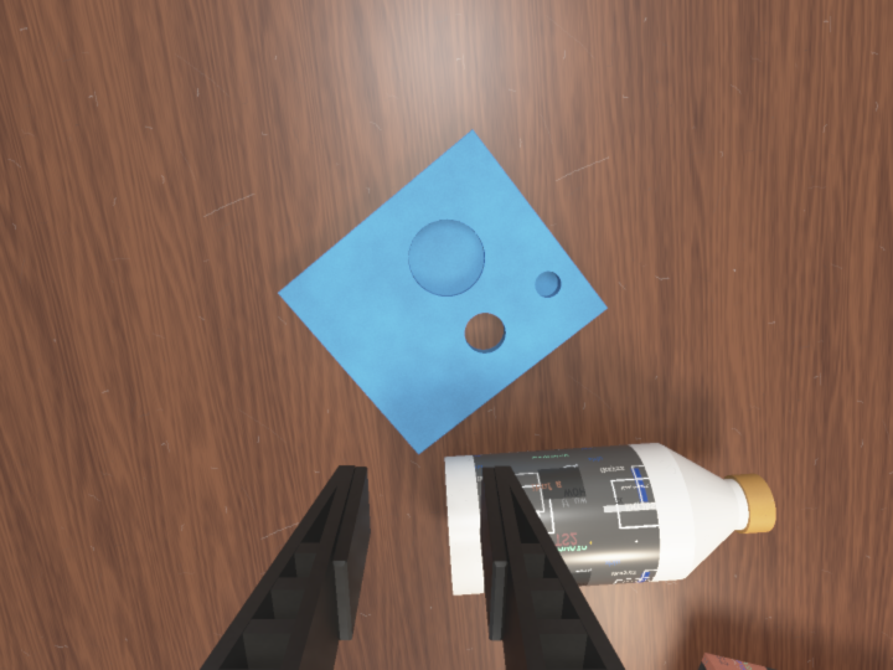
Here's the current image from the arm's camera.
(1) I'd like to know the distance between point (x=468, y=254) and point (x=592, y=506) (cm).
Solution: 14.2
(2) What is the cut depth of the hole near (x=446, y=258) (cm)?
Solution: 0.6
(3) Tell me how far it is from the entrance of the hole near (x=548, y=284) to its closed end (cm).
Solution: 0.9
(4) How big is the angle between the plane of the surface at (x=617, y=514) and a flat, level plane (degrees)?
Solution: 28
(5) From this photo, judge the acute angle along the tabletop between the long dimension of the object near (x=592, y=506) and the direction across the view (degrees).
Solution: 4
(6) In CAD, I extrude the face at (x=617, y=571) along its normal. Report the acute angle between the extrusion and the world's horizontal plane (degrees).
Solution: 67
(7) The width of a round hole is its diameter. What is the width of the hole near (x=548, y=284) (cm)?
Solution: 1.4
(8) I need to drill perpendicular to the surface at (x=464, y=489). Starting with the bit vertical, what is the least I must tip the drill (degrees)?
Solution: 56
